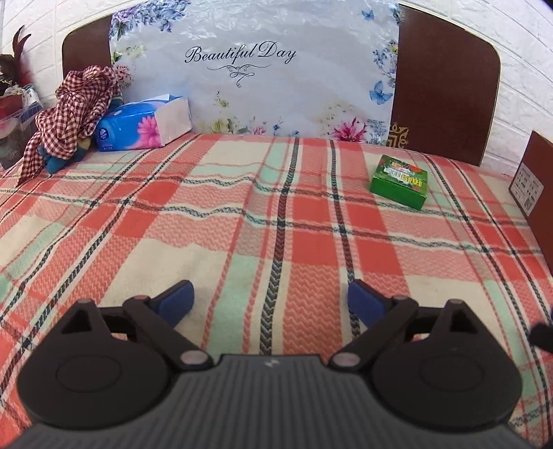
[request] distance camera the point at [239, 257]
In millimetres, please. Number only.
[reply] 170
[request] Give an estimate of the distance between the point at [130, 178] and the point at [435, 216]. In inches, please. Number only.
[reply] 12.9
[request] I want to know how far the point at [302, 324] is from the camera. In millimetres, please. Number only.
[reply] 132
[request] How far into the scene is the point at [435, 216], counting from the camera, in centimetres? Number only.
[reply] 21.9
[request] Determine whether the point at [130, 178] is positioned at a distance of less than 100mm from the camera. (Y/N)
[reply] N
